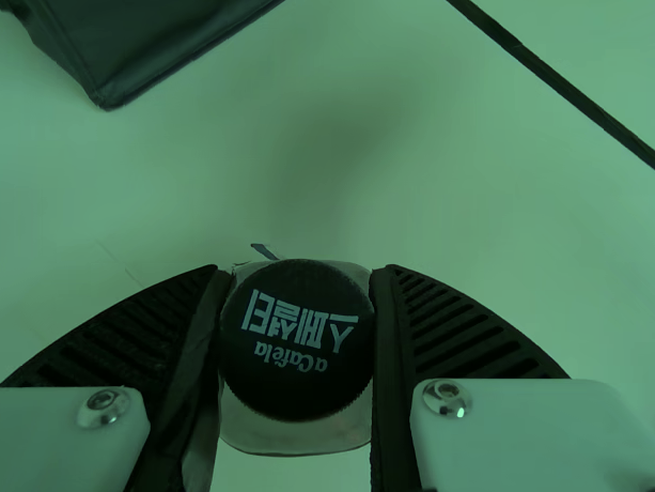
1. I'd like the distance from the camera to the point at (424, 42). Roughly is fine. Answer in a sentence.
The point at (424, 42) appears at a camera distance of 34 cm.
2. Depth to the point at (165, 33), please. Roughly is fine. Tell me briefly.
The depth of the point at (165, 33) is 29 cm.
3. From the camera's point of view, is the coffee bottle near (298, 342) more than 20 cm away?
No
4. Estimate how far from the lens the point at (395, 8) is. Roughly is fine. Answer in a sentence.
The distance between the camera and the point at (395, 8) comes out to 35 cm.
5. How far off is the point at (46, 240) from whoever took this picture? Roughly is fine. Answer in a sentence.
In camera coordinates, the point at (46, 240) has a depth of 27 cm.
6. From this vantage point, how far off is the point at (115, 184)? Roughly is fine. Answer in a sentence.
Along the camera's viewing axis, the point at (115, 184) is 28 cm out.
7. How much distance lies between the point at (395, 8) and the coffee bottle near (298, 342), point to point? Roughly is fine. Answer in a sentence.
distance from the point at (395, 8) to the coffee bottle near (298, 342) is roughly 34 cm
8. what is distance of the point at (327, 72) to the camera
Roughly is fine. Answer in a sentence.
The camera sees the point at (327, 72) at a depth of 32 cm.
